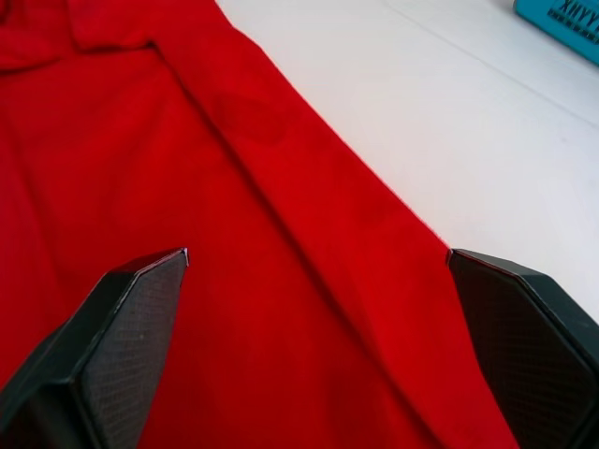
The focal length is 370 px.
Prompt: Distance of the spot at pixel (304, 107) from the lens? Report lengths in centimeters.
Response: That's 21.7 cm.

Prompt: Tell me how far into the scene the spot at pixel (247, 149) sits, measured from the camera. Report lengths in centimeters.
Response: Close to 19.0 cm.

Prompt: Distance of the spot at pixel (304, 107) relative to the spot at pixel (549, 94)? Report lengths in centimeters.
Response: 20.6 cm

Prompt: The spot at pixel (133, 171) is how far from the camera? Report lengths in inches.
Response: Maybe 6.8 in.

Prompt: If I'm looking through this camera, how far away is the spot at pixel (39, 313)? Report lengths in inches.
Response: Estimated at 5.1 in.

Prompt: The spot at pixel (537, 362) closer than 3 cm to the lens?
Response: No

